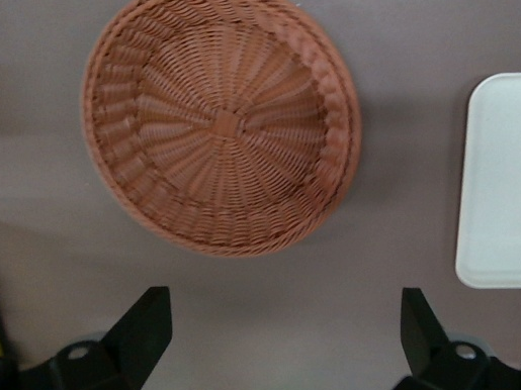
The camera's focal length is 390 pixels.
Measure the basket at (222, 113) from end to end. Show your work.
True size ≈ 28.9 cm
Endpoints: (136, 0), (307, 234)
Size in pixels = sqrt((307 - 136)^2 + (234 - 0)^2) = 290 px
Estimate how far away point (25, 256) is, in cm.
53.8
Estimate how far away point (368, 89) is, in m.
0.43
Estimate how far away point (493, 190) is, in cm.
46.2
